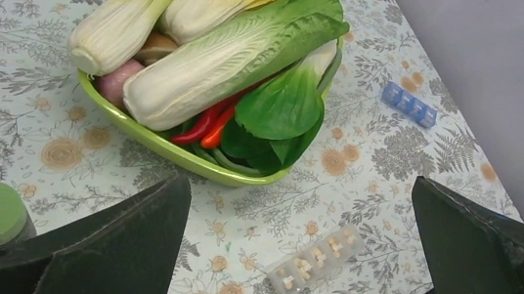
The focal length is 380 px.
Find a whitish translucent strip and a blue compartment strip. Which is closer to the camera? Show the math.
Whitish translucent strip: at (313, 262), depth ≈ 49.7 cm
Blue compartment strip: at (409, 105), depth ≈ 72.3 cm
Depths: 49.7 < 72.3
Closer to the camera: whitish translucent strip
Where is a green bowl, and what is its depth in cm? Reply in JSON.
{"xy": [128, 129], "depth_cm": 41.4}
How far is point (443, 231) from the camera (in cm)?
12.0
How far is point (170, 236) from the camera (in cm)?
12.9
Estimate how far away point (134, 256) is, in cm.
10.2
